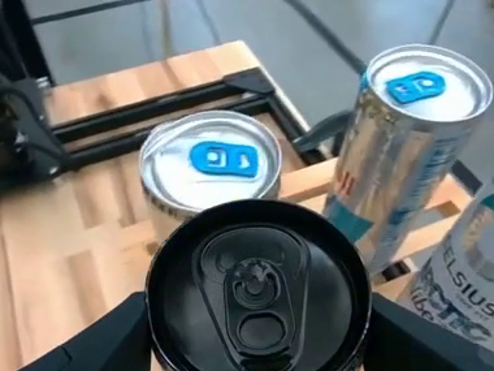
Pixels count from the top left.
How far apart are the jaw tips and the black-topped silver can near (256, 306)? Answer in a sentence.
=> I'd put it at 0.015 m.
